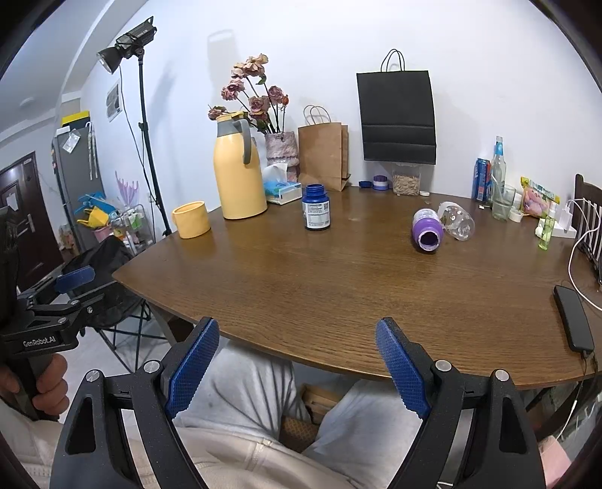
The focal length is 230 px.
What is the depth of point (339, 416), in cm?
34.0
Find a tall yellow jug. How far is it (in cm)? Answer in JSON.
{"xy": [237, 169], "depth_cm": 58.3}
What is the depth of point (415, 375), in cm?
6.9
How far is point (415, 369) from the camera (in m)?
0.071
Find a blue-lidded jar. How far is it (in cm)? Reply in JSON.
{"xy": [316, 202], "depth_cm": 49.4}
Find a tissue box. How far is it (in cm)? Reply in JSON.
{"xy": [278, 194], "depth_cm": 71.6}
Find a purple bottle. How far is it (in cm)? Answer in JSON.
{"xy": [427, 228], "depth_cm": 36.5}
